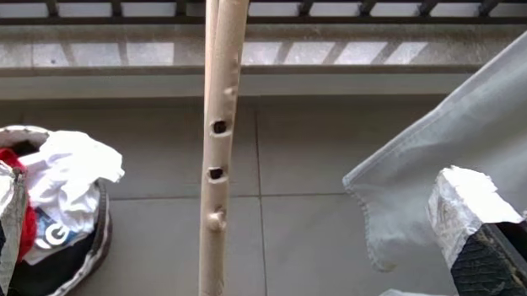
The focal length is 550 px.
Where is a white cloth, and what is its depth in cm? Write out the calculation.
Position in the image: (72, 161)
Endpoints: (45, 213), (89, 136)
Span in the image = √((89 − 45)² + (213 − 136)²) = 89 px
Real span ≈ 16.3 cm
Distance = focal length × real span ÷ span in the image = 550 × 16.3 ÷ 89 = 100.7 cm
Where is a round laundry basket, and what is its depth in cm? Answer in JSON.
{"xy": [9, 136], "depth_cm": 104.2}
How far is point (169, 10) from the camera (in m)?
1.091
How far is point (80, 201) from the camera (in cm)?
98.8
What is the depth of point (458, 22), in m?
1.136
